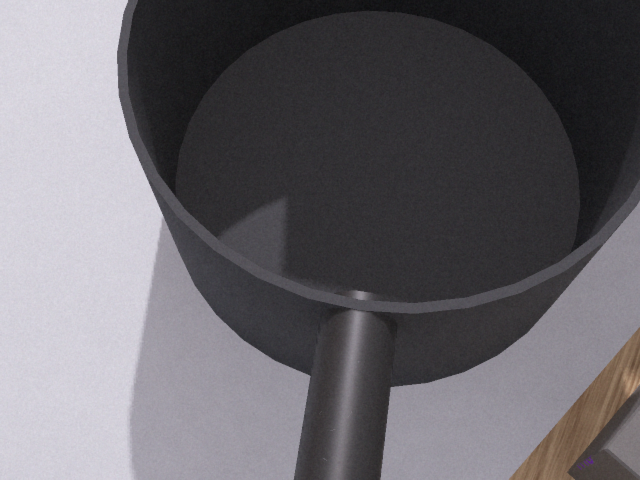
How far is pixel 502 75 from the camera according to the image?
0.392 m

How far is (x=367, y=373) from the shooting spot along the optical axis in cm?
24.9

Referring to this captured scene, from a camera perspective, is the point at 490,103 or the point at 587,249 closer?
the point at 587,249

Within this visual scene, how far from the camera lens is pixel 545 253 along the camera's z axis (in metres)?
0.362

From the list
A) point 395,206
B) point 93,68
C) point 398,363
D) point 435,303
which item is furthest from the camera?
point 93,68

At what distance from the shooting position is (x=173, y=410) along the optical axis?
34.2 cm

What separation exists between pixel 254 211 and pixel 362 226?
0.138 ft

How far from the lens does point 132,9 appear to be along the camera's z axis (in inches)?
11.58

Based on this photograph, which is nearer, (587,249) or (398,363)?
(587,249)

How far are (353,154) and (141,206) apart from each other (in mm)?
86

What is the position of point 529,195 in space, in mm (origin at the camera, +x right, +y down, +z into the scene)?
(82, -17, 371)

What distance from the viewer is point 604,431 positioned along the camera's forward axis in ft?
1.077

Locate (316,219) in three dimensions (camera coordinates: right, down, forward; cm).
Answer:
(-0.1, -0.8, 36.7)

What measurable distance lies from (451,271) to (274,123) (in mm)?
93

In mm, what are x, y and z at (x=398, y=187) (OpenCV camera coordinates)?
(31, -21, 372)

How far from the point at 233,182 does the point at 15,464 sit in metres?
0.131

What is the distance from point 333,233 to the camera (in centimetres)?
36.5

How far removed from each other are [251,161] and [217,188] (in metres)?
0.018

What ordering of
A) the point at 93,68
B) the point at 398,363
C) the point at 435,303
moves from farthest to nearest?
the point at 93,68, the point at 398,363, the point at 435,303

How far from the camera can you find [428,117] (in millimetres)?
384

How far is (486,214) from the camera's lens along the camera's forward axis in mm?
368

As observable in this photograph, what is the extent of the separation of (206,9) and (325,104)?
6.4 centimetres
